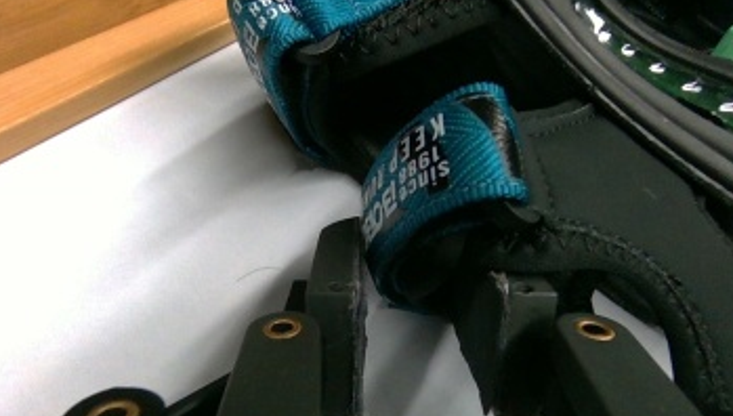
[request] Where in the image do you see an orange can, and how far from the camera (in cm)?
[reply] Not in frame
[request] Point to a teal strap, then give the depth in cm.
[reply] (444, 179), 6.3 cm
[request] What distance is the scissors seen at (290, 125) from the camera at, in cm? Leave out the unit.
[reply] Can't see any scissors
